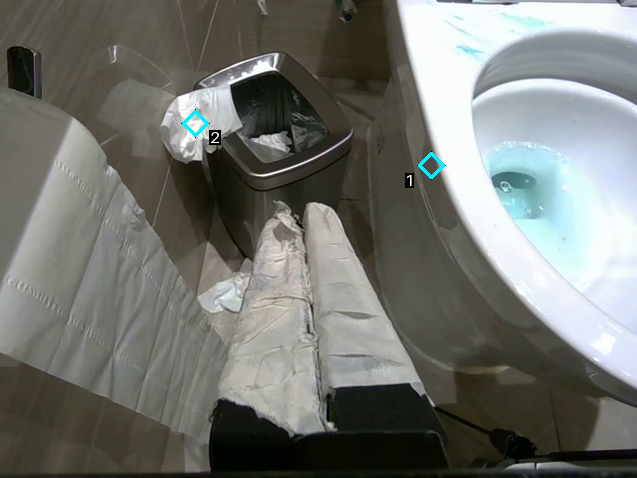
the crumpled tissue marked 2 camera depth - 598 millimeters
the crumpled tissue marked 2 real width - 107 millimeters
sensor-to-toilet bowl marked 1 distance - 433 millimeters
